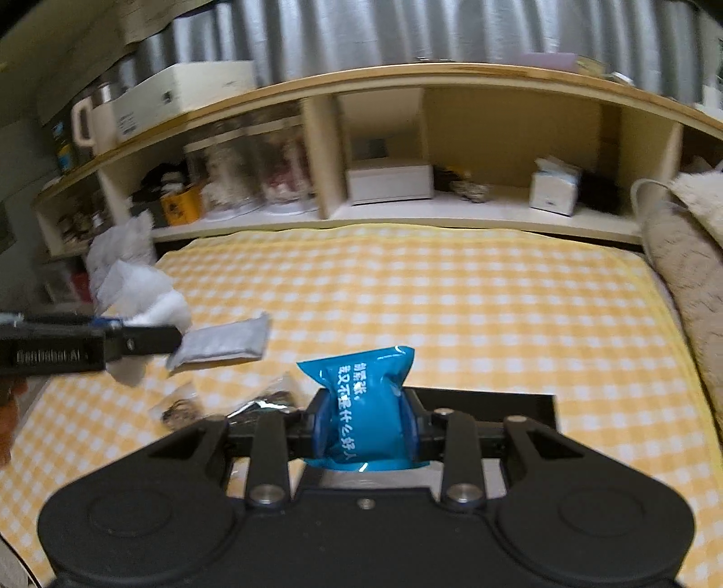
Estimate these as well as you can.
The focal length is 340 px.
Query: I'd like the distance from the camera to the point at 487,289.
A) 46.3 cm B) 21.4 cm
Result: A) 46.3 cm
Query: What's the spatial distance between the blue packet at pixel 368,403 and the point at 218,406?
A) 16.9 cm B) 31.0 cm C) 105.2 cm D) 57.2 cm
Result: B) 31.0 cm
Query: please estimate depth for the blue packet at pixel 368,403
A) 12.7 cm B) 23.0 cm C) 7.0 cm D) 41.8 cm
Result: A) 12.7 cm
